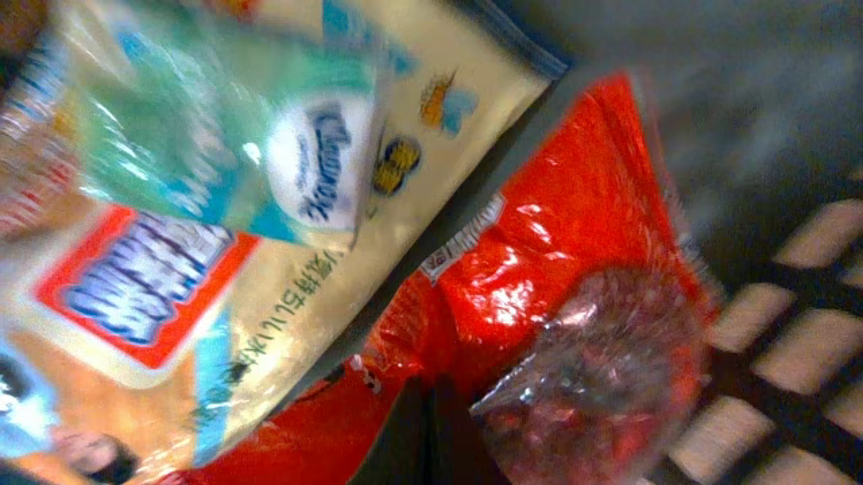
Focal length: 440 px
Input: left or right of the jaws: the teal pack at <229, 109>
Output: left
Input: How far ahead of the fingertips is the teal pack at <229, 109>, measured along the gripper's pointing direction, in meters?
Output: 0.035 m
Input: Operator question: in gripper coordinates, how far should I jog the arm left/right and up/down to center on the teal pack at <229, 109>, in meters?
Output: left by 0.047 m / up by 0.055 m
